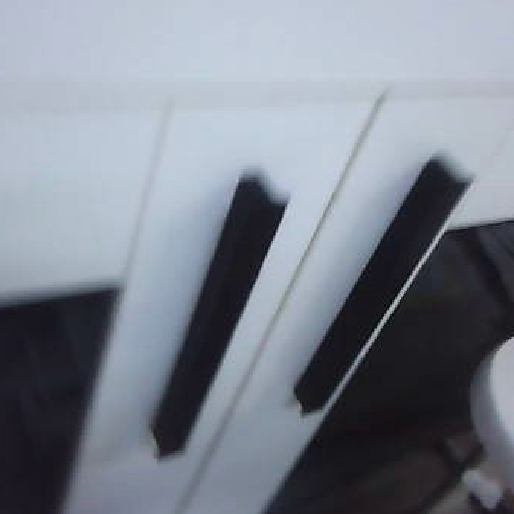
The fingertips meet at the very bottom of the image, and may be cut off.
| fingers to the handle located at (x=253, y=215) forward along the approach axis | 0.11 m |
